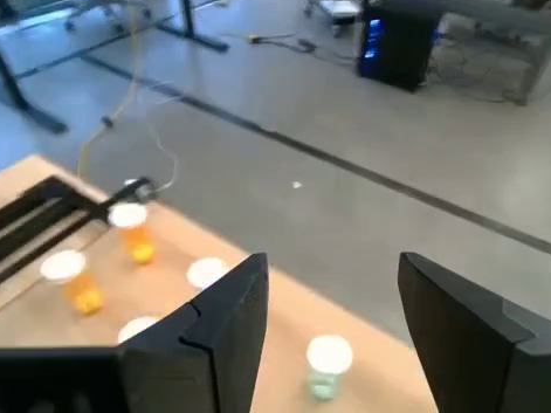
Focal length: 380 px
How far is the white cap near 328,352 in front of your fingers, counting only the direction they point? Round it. 11cm.
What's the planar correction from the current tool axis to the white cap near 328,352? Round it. 1cm right, 13cm down.
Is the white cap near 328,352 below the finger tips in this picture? Yes.
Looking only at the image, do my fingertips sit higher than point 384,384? Yes.
